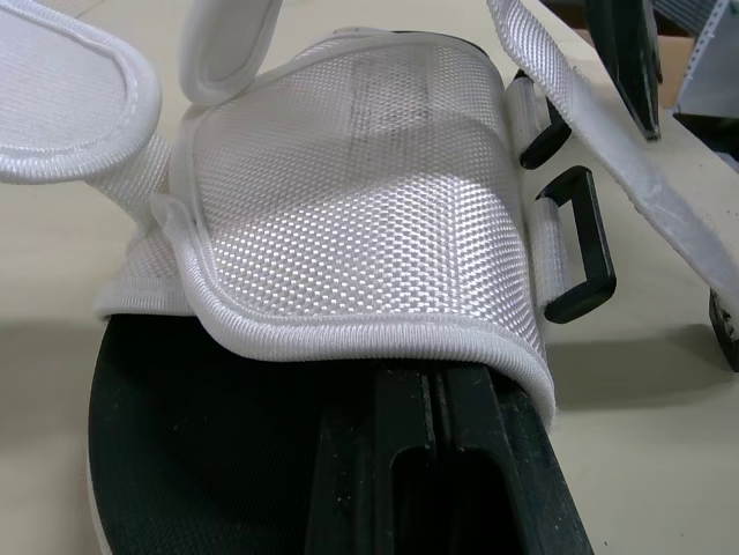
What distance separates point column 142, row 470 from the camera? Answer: 0.094m
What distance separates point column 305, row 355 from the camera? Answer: 0.069m
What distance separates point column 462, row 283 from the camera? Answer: 0.072m
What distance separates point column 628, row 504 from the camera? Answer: 0.095m
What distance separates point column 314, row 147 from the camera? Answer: 0.100m
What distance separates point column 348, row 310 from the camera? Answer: 0.068m
